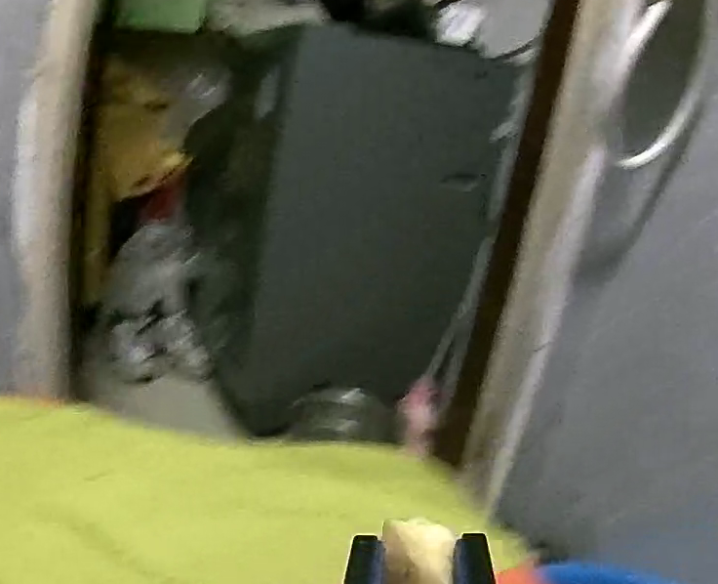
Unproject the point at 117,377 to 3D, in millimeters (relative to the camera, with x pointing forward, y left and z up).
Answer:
(1372, 593, -189)

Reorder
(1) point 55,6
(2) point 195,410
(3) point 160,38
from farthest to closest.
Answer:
(3) point 160,38 → (2) point 195,410 → (1) point 55,6

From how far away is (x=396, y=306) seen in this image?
1220 millimetres

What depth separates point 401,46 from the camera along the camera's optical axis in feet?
3.429

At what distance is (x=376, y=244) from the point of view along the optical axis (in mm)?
1162

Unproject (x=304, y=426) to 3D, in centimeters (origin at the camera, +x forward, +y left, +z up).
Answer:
(109.3, 10.2, -24.7)

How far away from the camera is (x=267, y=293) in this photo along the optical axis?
1.111 meters

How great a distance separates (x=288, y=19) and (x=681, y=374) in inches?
59.77

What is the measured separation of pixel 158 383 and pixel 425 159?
0.802m

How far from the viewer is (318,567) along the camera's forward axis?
23.4cm

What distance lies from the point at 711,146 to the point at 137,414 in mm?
1205

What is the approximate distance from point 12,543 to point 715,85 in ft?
3.023

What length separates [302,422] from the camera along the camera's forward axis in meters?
1.099

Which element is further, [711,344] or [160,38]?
[160,38]

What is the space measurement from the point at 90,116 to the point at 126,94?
222 millimetres

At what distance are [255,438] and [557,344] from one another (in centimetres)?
64.6

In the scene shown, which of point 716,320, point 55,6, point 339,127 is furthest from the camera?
point 339,127

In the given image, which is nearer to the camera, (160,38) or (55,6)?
(55,6)

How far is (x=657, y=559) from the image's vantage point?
735mm

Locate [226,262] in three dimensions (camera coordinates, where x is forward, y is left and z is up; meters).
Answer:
(1.309, 0.292, 0.071)

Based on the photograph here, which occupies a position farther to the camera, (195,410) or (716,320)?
(195,410)

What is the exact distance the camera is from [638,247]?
84.7 centimetres

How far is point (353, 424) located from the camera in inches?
43.62
